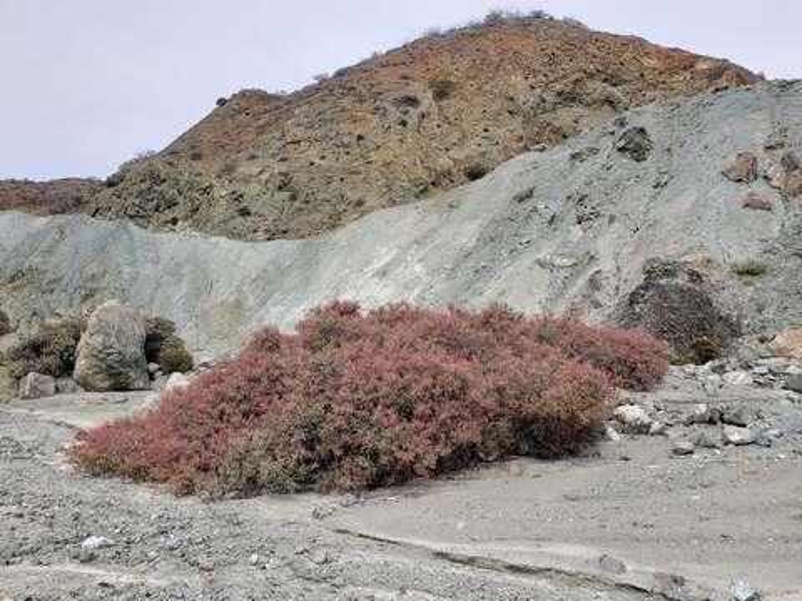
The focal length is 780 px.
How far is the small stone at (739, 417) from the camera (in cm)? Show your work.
Edge pixels: (718, 414), (755, 418)
Real size: about 44.7 cm
Size in the image = sqrt((755 - 718)^2 + (418 - 414)^2) = 37 px
Depth = focal length * real size / size in the image = 780 * 44.7 / 37 = 942.3 cm
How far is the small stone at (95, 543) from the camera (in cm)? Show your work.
Edge pixels: (80, 543), (113, 543)
Real size: about 25.9 cm
Size in the image = 113 - 80 = 33 px
Depth = focal length * real size / size in the image = 780 * 25.9 / 33 = 612.2 cm
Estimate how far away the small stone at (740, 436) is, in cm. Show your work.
Edge pixels: (722, 433), (755, 437)
Real size: about 37.5 cm
Size in the image = sqrt((755 - 722)^2 + (437 - 433)^2) = 33 px
Depth = focal length * real size / size in the image = 780 * 37.5 / 33 = 886.4 cm
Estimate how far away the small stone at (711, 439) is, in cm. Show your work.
Edge pixels: (695, 442), (723, 442)
Real size: about 31.7 cm
Size in the image = 723 - 695 = 28 px
Depth = focal length * real size / size in the image = 780 * 31.7 / 28 = 883.1 cm
